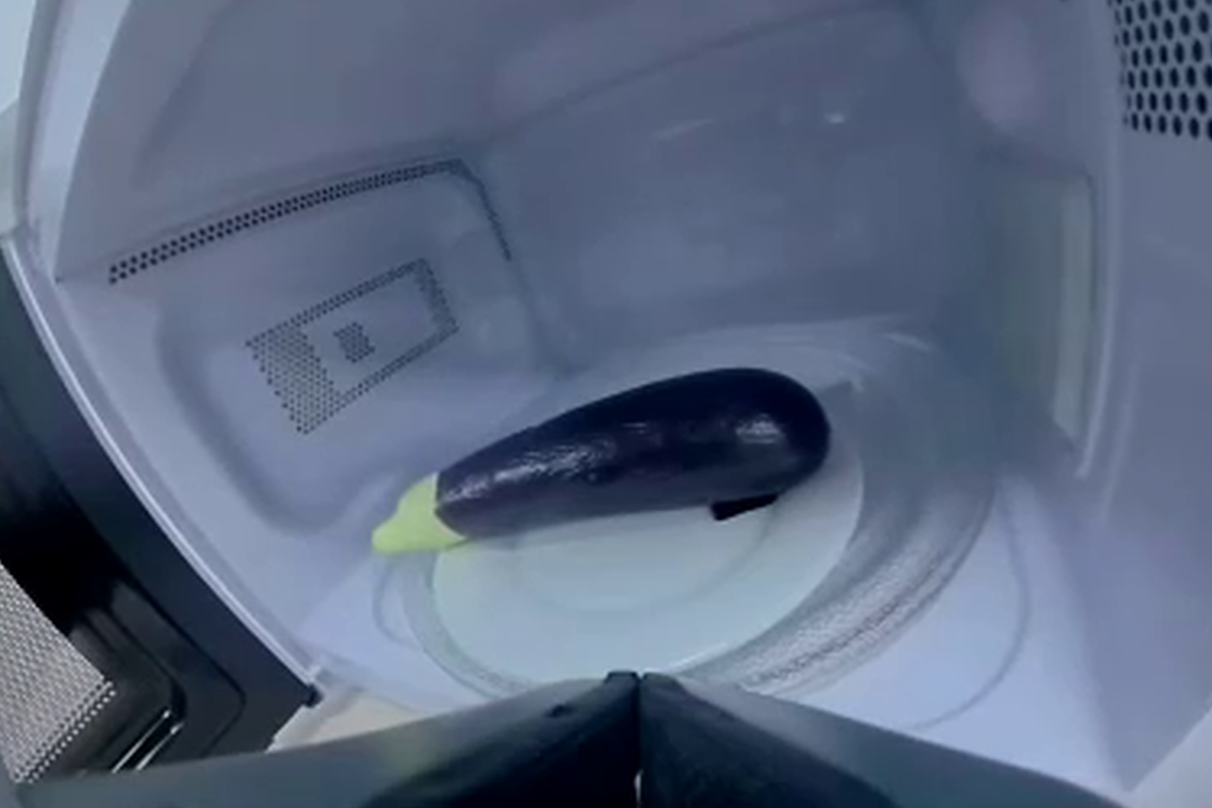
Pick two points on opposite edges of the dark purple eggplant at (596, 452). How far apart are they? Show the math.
Actual size ≈ 3.8 cm
Edge pixels: (591, 403), (605, 519)
Size in the image = √((605 - 591)² + (519 - 403)²) = 117 px
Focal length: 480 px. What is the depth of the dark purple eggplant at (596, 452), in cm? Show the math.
Depth = focal length · actual size / size in the image = 480 · 3.8 / 117 = 15.6 cm
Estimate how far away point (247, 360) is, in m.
0.184
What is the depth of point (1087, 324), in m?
0.097
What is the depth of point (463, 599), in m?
0.187
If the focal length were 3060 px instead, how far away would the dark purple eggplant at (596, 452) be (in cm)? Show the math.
Depth = focal length · actual size / size in the image = 3060 · 3.8 / 117 = 99.4 cm
